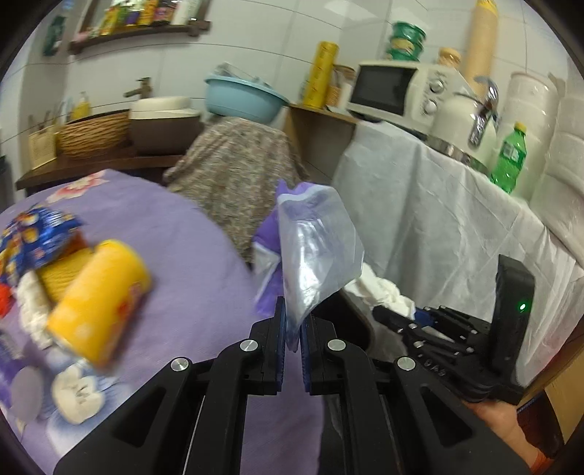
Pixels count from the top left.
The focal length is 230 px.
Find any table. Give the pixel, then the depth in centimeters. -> x=190, y=256, 25.8 cm
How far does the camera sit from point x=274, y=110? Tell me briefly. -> Close to 73.2 cm.
